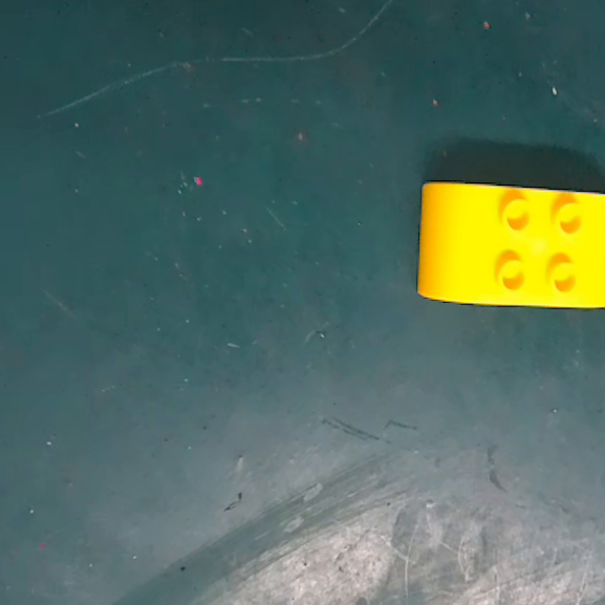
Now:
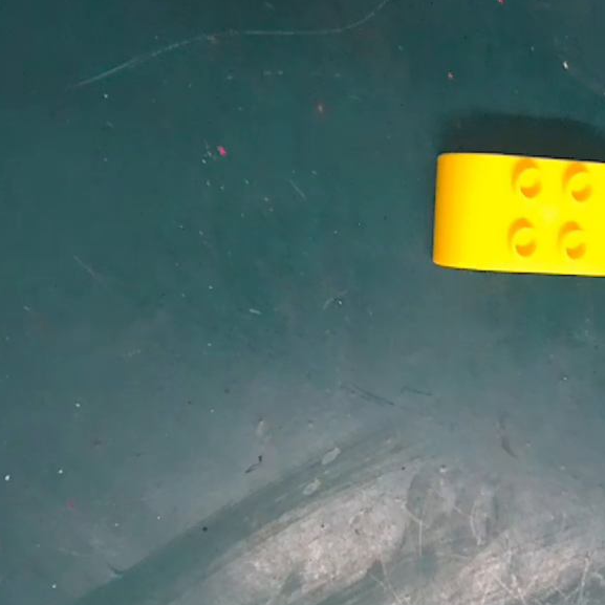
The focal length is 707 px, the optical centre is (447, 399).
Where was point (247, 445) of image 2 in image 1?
[227, 482]
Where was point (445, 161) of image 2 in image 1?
[429, 191]
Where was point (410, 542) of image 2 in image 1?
[396, 579]
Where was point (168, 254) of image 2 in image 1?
[142, 287]
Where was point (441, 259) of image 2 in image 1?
[426, 291]
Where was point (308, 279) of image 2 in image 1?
[289, 312]
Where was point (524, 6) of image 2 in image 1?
[511, 31]
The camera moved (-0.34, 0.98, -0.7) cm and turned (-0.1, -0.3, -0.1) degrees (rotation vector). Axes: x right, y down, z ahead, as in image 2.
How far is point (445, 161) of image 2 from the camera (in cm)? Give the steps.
In image 1: (429, 191)
Lens distortion: small, but non-square pixels can throw off triangulation
Depth ≈ 21.6 cm
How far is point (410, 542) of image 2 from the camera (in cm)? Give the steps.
In image 1: (396, 579)
Lens distortion: small, but non-square pixels can throw off triangulation
Depth ≈ 25.0 cm
